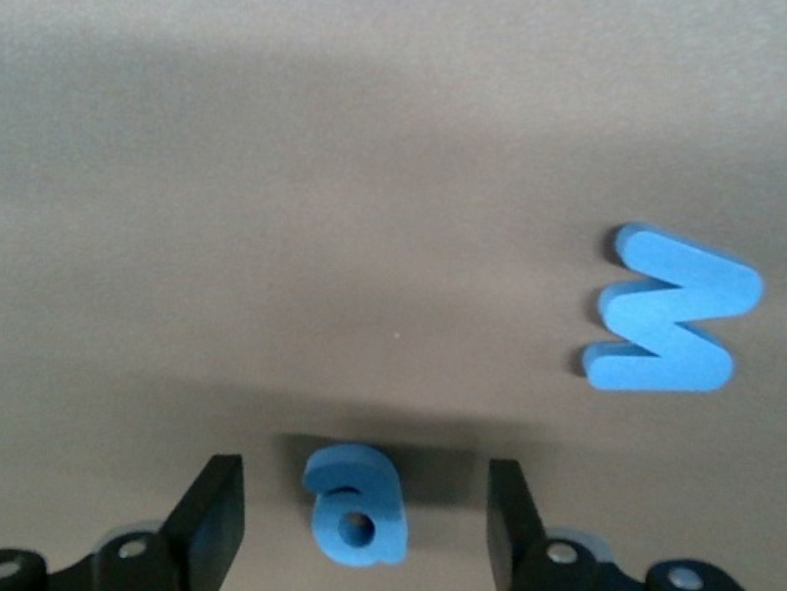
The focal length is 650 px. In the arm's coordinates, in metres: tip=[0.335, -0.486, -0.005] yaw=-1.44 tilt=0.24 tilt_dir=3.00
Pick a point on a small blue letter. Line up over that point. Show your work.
Small blue letter: pixel (360, 515)
Spot straight below the gripper: (364, 507)
Offset right in the image ≈ -0.002 m
Offset up in the image ≈ -0.007 m
Image right, in the arm's axes = (cos(yaw), sin(yaw)) = (cos(-1.44), sin(-1.44)) = (0.130, -0.991)
Image up, in the arm's axes = (-sin(yaw), cos(yaw)) = (0.991, 0.130)
Move = offset right × image right + offset up × image up = -0.002 × (0.130, -0.991) + (-0.007) × (0.991, 0.130) = (-0.007, 0.001) m
New position = tip + move = (0.335, -0.486) + (-0.007, 0.001) = (0.328, -0.485) m
Length of the move = √((-0.007)² + 0.001²) = 0.007 m
Lined up before moving (within 0.02 m)? 0.007 < 0.02, so yes
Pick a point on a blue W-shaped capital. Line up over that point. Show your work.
Blue W-shaped capital: pixel (696, 282)
Spot straight below the gripper: (364, 507)
Offset right in the image ≈ 0.074 m
Offset up in the image ≈ 0.063 m
Image right, in the arm's axes = (cos(yaw), sin(yaw)) = (cos(-1.44), sin(-1.44)) = (0.130, -0.991)
Image up, in the arm's axes = (-sin(yaw), cos(yaw)) = (0.991, 0.130)
Move = offset right × image right + offset up × image up = 0.074 × (0.130, -0.991) + 0.063 × (0.991, 0.130) = (0.072, -0.065) m
New position = tip + move = (0.335, -0.486) + (0.072, -0.065) = (0.407, -0.551) m
Length of the move = √(0.072² + (-0.065)²) = 0.097 m
Lined up before moving (within 0.02 m)? 0.097 ≥ 0.02, so no
